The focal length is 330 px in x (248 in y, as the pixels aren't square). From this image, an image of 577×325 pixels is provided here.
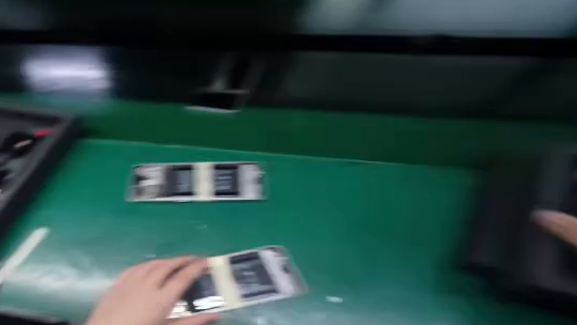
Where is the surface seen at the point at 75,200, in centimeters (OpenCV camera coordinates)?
(-26.3, 5.1, 37.3)

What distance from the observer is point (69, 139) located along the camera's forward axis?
0.42 m

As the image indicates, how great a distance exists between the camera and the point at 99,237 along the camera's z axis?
0.34 metres

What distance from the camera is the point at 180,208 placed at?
1.311 ft

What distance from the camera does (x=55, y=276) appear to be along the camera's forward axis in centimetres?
29.9

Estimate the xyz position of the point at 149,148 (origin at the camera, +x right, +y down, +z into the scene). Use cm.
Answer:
(-18.6, -3.7, 46.1)

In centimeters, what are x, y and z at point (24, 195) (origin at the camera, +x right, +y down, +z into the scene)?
(-33.7, 4.1, 36.1)

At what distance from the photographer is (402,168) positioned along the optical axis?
525mm

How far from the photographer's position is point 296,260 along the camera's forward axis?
0.38 meters

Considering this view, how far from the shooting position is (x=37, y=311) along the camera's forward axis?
0.27m

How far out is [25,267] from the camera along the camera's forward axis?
0.30m

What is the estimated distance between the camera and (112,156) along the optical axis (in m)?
0.43
